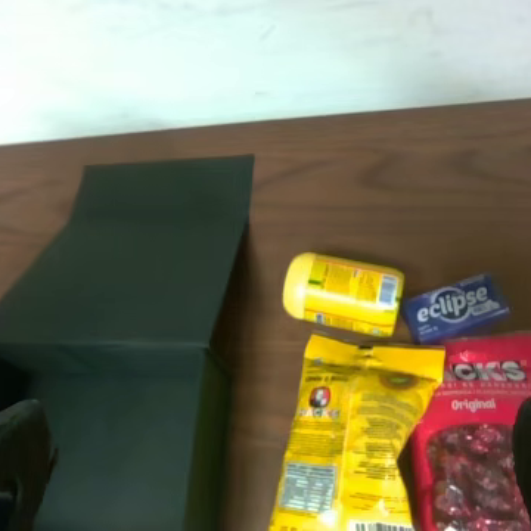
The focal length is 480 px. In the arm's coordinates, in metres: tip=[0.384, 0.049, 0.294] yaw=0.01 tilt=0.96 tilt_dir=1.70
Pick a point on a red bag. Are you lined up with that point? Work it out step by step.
Red bag: at (460, 441)
Going straight down, the gripper lands at: (339, 509)
Error right in the picture ≈ 0.088 m
Error up in the picture ≈ 0.044 m
Picture right, in the arm's axes = (cos(yaw), sin(yaw)) = (cos(0.01), sin(0.01)) = (1.000, 0.010)
Picture up, in the arm's axes = (-sin(yaw), cos(yaw)) = (-0.010, 1.000)
Move = error right × picture right + error up × picture up = 0.088 × (1.000, 0.010) + 0.044 × (-0.010, 1.000) = (0.088, 0.045) m
Goal = tip + move = (0.384, 0.049) + (0.088, 0.045) = (0.472, 0.094) m
Length of the move = √(0.088² + 0.045²) = 0.099 m
Lined up (within 0.02 m)? 0.099 ≥ 0.02, so no
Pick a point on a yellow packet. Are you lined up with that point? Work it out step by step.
Yellow packet: at (369, 385)
Going straight down, the gripper lands at: (339, 509)
Error right in the picture ≈ 0.027 m
Error up in the picture ≈ 0.083 m
Picture right, in the arm's axes = (cos(yaw), sin(yaw)) = (cos(0.01), sin(0.01)) = (1.000, 0.010)
Picture up, in the arm's axes = (-sin(yaw), cos(yaw)) = (-0.010, 1.000)
Move = error right × picture right + error up × picture up = 0.027 × (1.000, 0.010) + 0.083 × (-0.010, 1.000) = (0.026, 0.083) m
Goal = tip + move = (0.384, 0.049) + (0.026, 0.083) = (0.410, 0.132) m
Length of the move = √(0.026² + 0.083²) = 0.087 m
Lined up (within 0.02 m)? 0.087 ≥ 0.02, so no
